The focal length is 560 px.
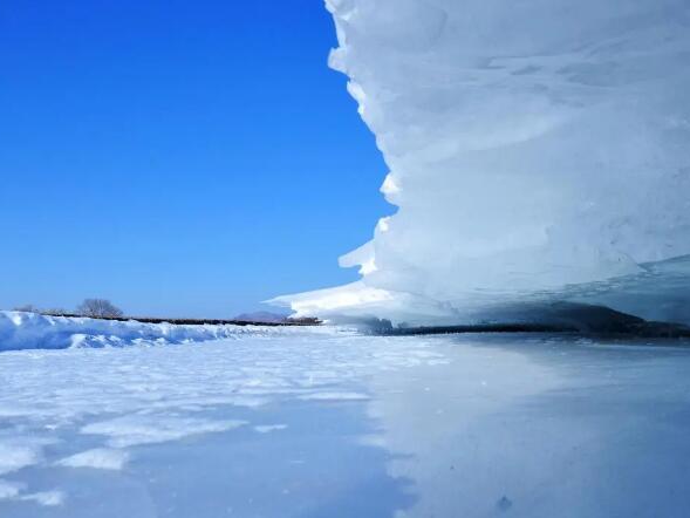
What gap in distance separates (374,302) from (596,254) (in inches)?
195

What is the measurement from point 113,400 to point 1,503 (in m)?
1.43

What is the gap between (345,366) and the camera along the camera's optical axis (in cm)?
403

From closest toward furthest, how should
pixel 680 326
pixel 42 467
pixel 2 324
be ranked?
pixel 42 467
pixel 680 326
pixel 2 324

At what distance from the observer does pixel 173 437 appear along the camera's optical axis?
1786mm

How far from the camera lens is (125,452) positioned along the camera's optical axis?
161 centimetres

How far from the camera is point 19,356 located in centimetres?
625

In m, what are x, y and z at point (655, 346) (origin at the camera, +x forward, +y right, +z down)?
(4.78, 2.74, 0.77)

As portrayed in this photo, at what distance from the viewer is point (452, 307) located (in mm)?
7681

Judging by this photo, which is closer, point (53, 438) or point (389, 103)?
point (53, 438)

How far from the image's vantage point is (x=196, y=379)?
3412mm

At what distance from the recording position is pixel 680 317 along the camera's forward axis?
5.74 meters

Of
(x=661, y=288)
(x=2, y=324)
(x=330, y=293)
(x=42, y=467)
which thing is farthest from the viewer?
(x=330, y=293)

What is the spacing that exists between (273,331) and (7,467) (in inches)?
600

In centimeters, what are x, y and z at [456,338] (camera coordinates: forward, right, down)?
(849, 171, 121)

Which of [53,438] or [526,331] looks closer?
[53,438]

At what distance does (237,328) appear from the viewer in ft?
52.4

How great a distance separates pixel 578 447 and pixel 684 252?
267cm

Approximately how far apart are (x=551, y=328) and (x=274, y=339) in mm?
5332

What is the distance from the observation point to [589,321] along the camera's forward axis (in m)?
8.65

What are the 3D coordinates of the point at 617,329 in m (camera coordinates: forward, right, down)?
(8.66, 4.34, 1.13)

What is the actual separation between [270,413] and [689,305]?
5161 mm
